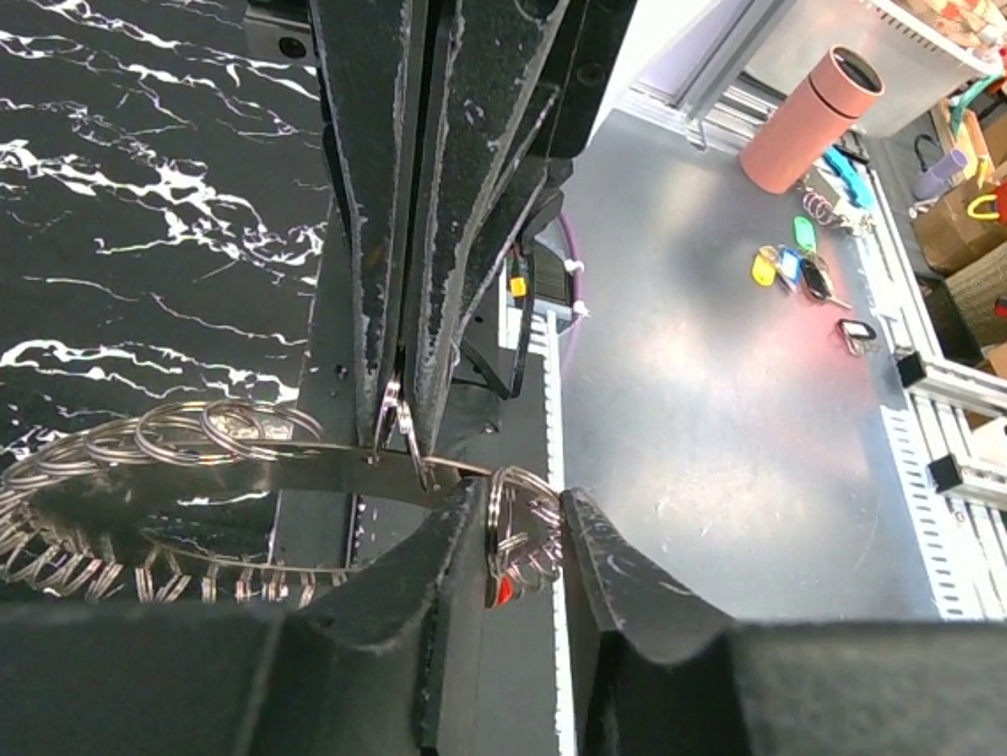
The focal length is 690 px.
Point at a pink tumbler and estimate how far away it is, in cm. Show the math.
Position in the image: (843, 85)
Endpoints: (786, 99), (830, 143)
Size in the image = √((830 − 786)² + (143 − 99)²) = 62 px
True size ≈ 6.0 cm
Depth = focal length × true size / size in the image = 690 × 6.0 / 62 = 66.8 cm
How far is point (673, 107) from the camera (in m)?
0.722
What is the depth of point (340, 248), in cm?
46.4
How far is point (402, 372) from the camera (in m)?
0.122
